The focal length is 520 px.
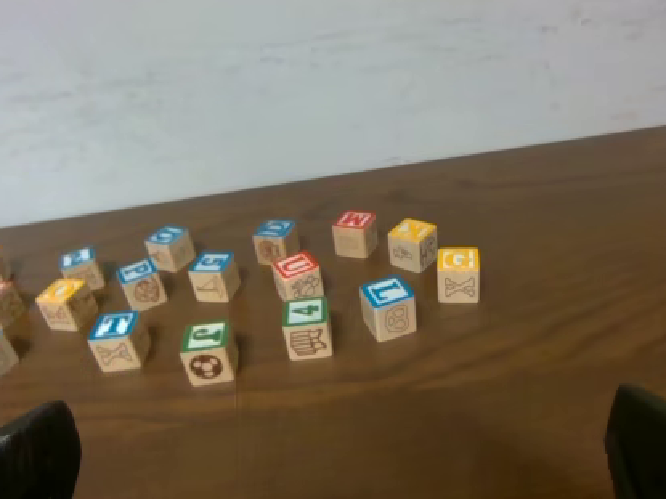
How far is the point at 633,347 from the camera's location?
32.7cm

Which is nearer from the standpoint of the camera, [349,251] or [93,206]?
[349,251]

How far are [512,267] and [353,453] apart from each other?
0.211m

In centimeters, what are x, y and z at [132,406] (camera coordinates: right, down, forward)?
(-13.2, 10.3, 34.0)

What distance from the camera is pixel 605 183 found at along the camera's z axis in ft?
1.703

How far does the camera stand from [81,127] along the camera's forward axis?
1.882 ft

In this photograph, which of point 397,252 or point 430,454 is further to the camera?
point 397,252

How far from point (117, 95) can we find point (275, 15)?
19.0 centimetres

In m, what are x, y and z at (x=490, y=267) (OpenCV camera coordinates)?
(0.128, 0.014, 0.423)

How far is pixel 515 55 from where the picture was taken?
573 millimetres

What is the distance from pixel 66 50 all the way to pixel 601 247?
546mm

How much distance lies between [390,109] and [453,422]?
392 mm

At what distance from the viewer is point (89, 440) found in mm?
321

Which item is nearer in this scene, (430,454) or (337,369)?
(430,454)

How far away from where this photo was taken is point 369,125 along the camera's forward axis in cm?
60.0

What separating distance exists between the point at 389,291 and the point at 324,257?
4.68 inches

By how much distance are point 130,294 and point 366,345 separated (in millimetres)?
198

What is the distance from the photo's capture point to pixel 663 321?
1.124 ft

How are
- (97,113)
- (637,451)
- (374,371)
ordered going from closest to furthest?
(637,451) → (374,371) → (97,113)

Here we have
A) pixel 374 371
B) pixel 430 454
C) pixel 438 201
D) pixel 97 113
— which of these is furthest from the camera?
pixel 97 113

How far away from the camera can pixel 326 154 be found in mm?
612

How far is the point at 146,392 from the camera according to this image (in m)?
0.350

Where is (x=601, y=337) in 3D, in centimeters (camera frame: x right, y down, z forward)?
(17.5, 5.8, 33.7)
